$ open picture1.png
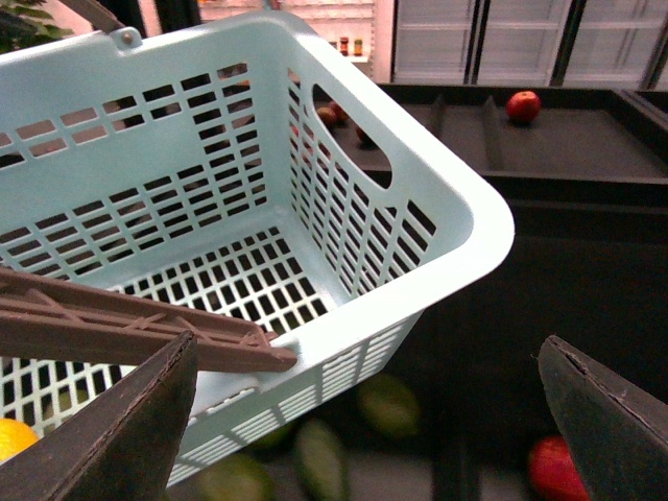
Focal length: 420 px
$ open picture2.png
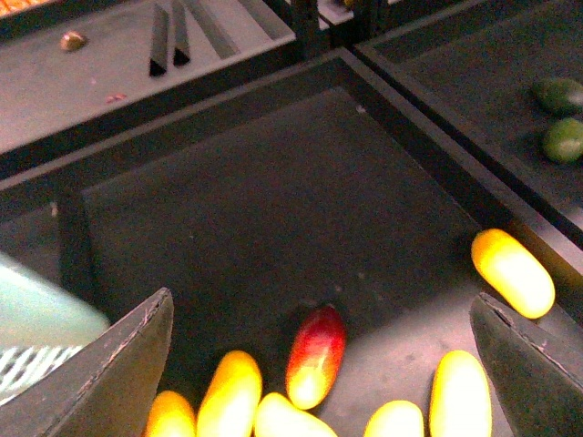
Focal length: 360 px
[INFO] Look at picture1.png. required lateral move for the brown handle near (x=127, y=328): left
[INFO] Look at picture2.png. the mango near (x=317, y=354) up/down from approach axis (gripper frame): 262 millimetres down
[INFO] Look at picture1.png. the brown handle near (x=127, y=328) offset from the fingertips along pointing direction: 8 millimetres
